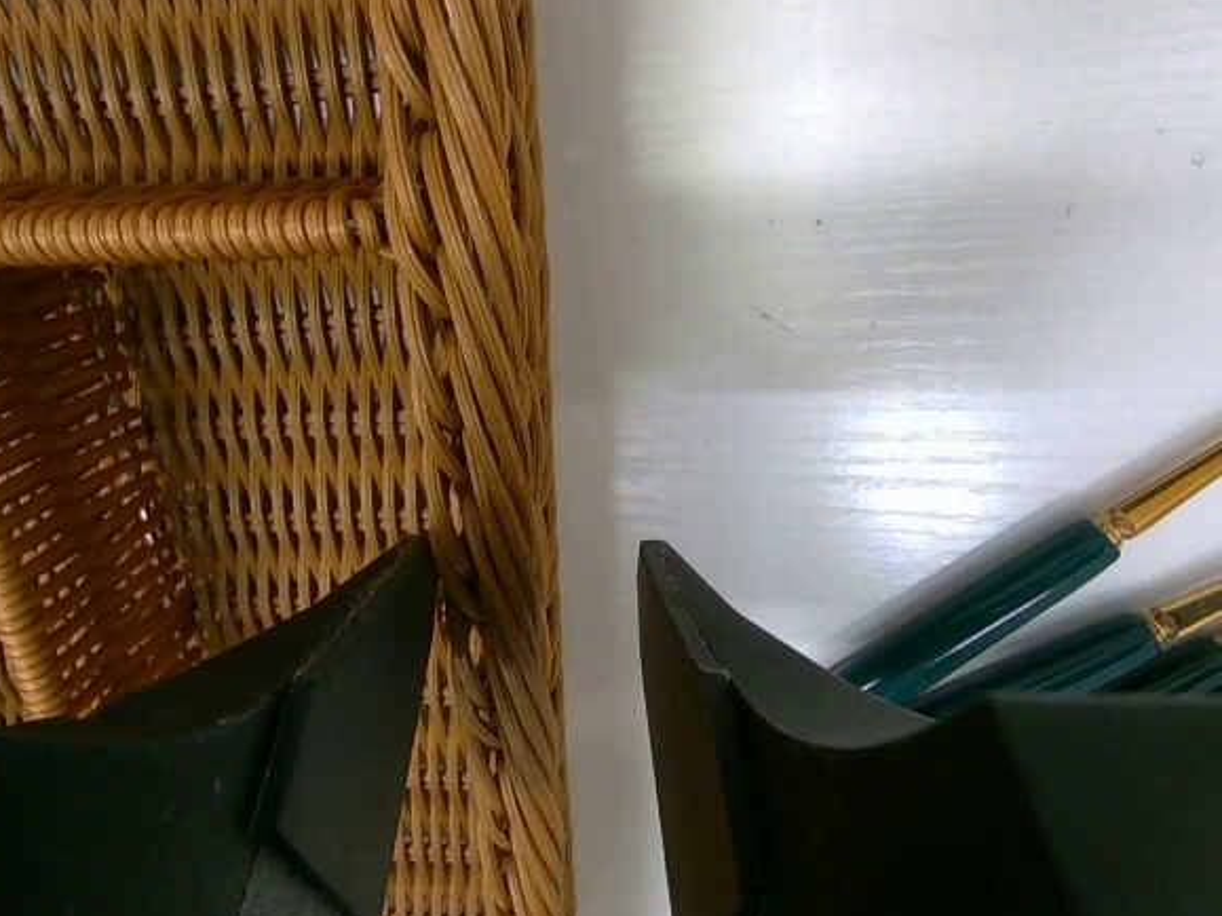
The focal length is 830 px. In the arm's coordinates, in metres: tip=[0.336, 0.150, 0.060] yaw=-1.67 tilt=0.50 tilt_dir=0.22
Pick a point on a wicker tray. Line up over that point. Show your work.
Wicker tray: pixel (112, 499)
Spot straight below the gripper: (532, 556)
Gap right in the image ≈ -0.100 m
Gap up in the image ≈ -0.005 m (as if seen from straight overhead; perspective puts the point's pixel above the landing spot)
Image right, in the arm's axes = (cos(yaw), sin(yaw)) = (cos(-1.67), sin(-1.67)) = (-0.099, -0.995)
Image up, in the arm's axes = (-sin(yaw), cos(yaw)) = (0.995, -0.099)
Move = gap right × image right + gap up × image up = -0.100 × (-0.099, -0.995) + (-0.005) × (0.995, -0.099) = (0.005, 0.100) m
Goal = tip + move = (0.336, 0.150) + (0.005, 0.100) = (0.341, 0.250) m
Distance to move = √(0.005² + 0.100²) = 0.100 m
Already lined up (within 0.02 m)? 0.100 ≥ 0.02, so no
